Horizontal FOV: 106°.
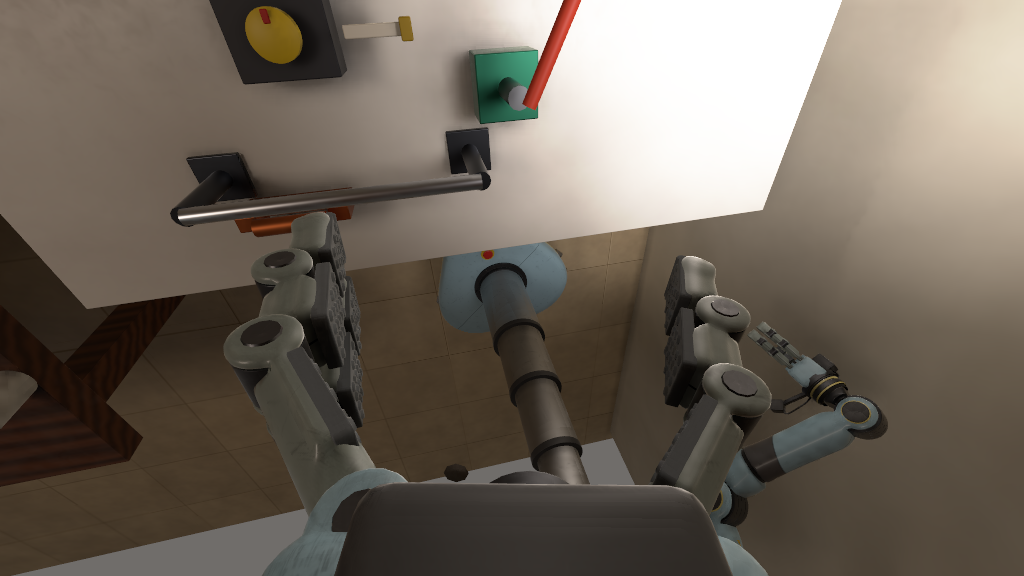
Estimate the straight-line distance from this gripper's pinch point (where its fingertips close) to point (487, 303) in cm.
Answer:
115.8

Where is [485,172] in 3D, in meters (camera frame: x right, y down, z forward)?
(-0.037, -0.160, 0.541)

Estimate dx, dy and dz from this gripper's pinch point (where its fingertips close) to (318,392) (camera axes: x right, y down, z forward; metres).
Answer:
(-0.035, 0.026, -0.074)

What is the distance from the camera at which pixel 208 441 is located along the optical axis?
76.85 inches

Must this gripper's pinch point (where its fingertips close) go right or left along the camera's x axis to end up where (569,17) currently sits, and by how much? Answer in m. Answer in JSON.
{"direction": "right", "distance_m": 0.061}

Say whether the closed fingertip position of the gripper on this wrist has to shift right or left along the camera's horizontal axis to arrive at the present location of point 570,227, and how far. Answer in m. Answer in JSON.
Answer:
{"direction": "right", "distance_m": 0.119}

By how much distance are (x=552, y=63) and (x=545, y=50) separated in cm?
1.5

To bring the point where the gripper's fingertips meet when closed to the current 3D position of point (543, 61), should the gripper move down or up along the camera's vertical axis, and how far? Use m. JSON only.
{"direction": "up", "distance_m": 0.246}

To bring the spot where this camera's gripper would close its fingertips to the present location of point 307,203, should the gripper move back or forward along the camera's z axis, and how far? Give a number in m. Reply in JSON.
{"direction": "forward", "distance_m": 0.359}

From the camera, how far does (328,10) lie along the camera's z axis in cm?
49.0

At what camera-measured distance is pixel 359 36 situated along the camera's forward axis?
458mm

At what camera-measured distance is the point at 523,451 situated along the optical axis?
2631 millimetres

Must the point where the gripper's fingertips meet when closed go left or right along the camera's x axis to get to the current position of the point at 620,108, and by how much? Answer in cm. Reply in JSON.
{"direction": "right", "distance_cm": 18.7}

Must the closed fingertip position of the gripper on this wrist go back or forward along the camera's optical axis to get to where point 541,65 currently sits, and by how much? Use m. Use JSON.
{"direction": "forward", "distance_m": 0.290}

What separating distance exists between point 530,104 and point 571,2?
10.4 cm

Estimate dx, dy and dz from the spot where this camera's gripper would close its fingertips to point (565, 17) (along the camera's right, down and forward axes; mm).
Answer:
(57, -279, 266)

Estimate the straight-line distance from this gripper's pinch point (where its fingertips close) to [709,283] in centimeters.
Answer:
6.8

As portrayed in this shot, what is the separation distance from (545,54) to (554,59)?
0.037 feet

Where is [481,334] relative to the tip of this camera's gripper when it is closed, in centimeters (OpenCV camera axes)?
(-15.0, 23.5, 177.5)

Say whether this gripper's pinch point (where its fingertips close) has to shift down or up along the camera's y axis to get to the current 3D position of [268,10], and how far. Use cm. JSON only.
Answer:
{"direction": "up", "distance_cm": 30.6}
